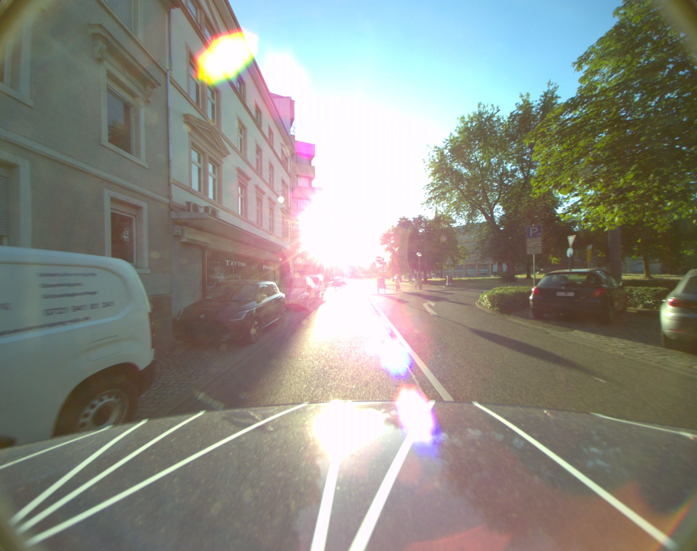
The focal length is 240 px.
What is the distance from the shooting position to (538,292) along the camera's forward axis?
24.1 feet

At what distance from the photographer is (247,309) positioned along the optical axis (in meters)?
5.92

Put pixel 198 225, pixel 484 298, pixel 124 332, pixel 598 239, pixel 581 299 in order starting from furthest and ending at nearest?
pixel 598 239, pixel 484 298, pixel 198 225, pixel 581 299, pixel 124 332

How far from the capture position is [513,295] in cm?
990

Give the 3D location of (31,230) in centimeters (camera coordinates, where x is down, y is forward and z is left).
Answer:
(-102, 521, 677)

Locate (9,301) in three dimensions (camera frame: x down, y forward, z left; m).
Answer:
(0.16, 1.71, 2.38)

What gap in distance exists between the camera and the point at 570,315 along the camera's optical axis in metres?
6.56

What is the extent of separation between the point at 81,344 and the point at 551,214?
1779 inches

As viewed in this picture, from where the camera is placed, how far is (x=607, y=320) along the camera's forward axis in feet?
20.5

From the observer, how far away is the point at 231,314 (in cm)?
550

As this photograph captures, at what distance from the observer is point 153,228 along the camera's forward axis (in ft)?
27.6

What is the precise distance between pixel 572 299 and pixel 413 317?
185 inches

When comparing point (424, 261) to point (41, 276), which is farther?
point (424, 261)

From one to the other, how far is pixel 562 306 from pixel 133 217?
42.9 ft

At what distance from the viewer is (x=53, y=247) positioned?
558cm

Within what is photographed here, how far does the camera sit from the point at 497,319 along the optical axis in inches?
332

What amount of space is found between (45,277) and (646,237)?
40379 millimetres

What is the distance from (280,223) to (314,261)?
20569 mm

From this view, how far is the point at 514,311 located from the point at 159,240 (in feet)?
44.1

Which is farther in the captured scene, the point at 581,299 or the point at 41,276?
the point at 581,299

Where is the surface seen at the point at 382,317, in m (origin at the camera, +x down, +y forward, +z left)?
(1.56, 9.73, -1.28)

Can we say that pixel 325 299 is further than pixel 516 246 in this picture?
No

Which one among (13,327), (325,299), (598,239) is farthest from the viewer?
(598,239)
